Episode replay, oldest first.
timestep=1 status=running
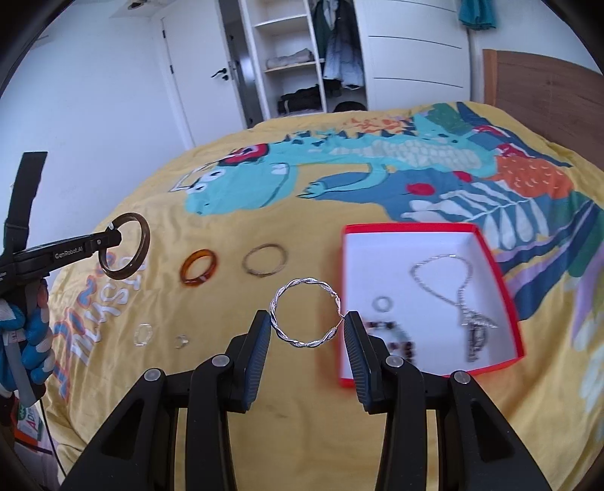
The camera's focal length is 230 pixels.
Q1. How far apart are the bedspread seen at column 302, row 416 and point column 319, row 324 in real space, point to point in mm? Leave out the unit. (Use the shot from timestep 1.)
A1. 108

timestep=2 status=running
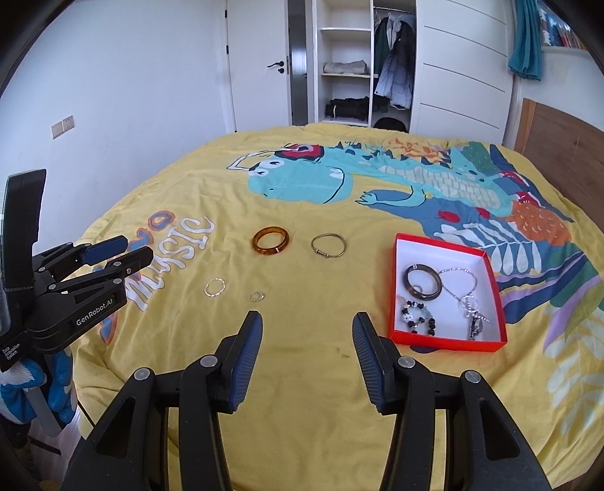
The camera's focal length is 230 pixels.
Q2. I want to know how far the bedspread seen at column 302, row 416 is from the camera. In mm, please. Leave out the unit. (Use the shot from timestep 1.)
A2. 187

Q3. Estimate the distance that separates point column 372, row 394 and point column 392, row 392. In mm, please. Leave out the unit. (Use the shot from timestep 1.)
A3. 7

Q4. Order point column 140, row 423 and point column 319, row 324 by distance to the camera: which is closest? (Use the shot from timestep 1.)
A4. point column 140, row 423

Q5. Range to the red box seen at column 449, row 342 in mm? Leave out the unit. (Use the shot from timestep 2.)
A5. 266

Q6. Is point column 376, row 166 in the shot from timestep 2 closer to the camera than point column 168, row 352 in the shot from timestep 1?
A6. no

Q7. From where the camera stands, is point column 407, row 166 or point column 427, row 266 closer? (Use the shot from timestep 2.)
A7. point column 427, row 266

